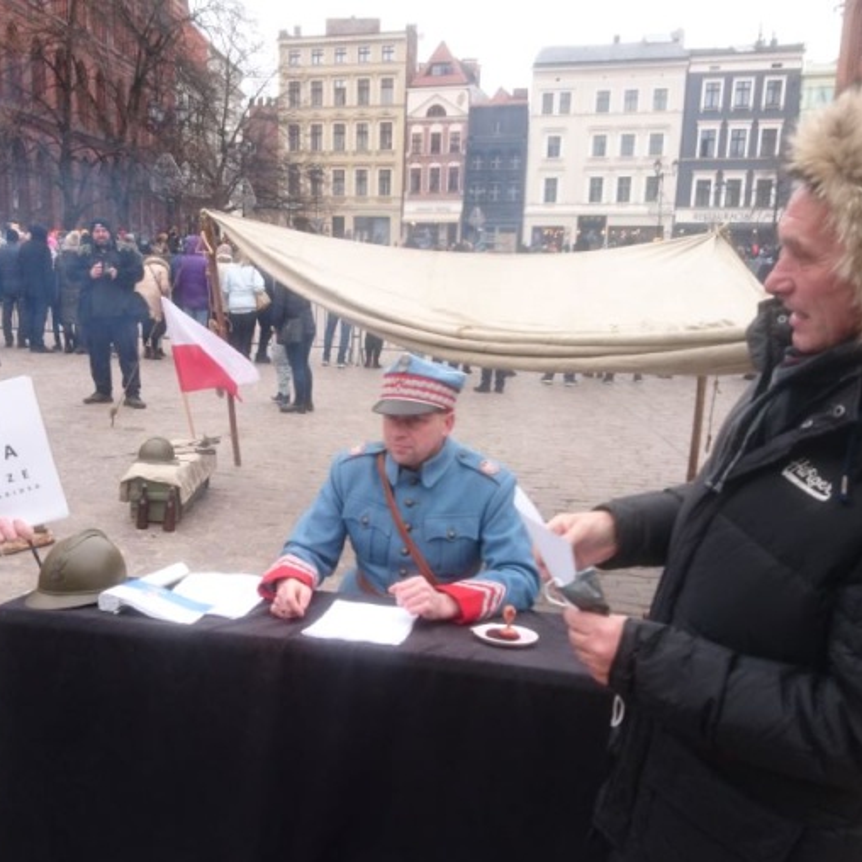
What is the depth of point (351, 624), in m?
2.668
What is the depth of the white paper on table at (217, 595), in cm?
299.6
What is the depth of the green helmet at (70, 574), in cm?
279.9
